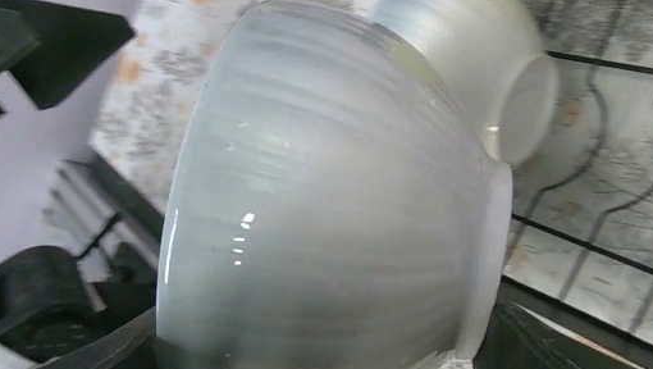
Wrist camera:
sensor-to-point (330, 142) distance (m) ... 0.103
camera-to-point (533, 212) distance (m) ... 0.316
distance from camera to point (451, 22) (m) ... 0.241
